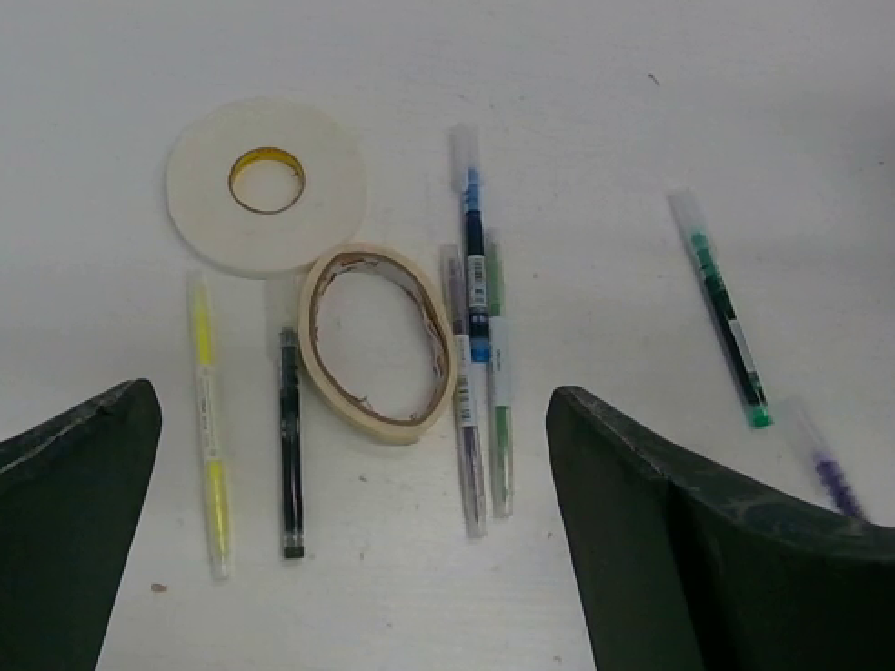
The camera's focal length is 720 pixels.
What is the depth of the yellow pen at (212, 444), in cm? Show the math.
Physical span ≈ 15.0 cm
Edges: (200, 278), (222, 579)
Apparent span = √((222 − 200)² + (579 − 278)²) = 302 px
Distance from the camera = focal length × physical span / apparent span = 720 × 15.0 / 302 = 35.8 cm
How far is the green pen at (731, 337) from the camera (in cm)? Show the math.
Physical span ≈ 14.2 cm
Edges: (678, 192), (764, 425)
Apparent span = √((764 − 678)² + (425 − 192)²) = 248 px
Distance from the camera = focal length × physical span / apparent span = 720 × 14.2 / 248 = 41.2 cm
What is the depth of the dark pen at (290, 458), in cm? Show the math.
Physical span ≈ 11.3 cm
Edges: (287, 328), (294, 558)
Apparent span = √((294 − 287)² + (558 − 328)²) = 230 px
Distance from the camera = focal length × physical span / apparent span = 720 × 11.3 / 230 = 35.4 cm
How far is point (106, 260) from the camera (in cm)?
37.4
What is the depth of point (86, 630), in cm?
11.6
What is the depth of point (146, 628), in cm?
31.7
